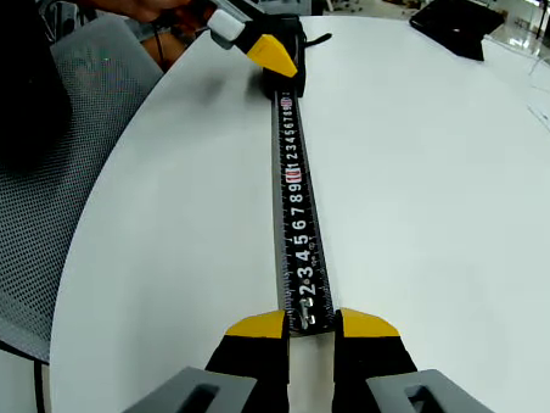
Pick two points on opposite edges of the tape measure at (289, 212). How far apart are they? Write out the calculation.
True span ~ 2.4 cm
Edges: (275, 215), (314, 208)
Span in pixels = sqrt((314 - 275)**2 + (215 - 208)**2) = 40 px
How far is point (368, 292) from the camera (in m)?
0.13
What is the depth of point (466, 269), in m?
0.14
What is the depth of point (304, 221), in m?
0.15
